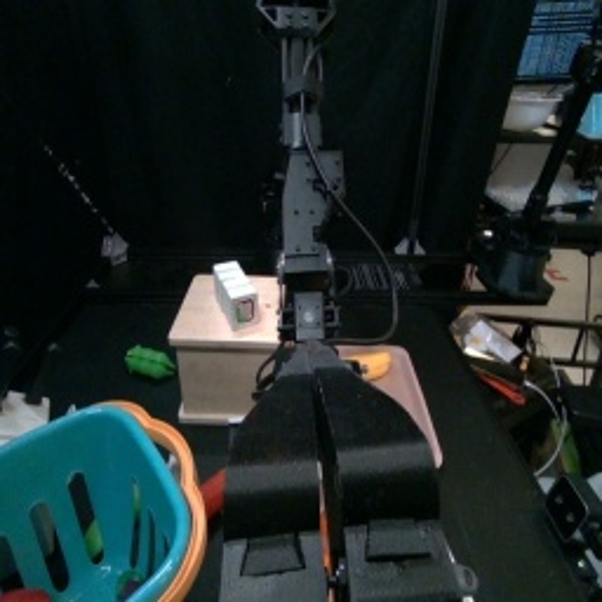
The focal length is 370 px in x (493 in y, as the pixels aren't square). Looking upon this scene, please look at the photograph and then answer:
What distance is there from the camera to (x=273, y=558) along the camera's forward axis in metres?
0.072

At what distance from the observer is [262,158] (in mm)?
861

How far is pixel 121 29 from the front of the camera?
0.755 meters

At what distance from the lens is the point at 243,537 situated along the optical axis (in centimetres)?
7.2

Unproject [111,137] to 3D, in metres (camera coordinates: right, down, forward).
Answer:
(-0.427, -0.280, 0.819)

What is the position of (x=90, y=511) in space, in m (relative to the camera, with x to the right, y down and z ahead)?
(-0.200, 0.147, 0.345)

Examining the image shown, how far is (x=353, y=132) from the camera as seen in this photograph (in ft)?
2.722

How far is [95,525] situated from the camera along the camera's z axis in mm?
346

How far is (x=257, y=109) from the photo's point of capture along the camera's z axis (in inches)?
32.48

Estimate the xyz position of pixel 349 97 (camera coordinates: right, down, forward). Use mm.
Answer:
(103, -340, 808)

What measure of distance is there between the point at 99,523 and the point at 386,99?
0.767 meters

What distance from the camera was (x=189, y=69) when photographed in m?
0.784

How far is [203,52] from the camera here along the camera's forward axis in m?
0.776
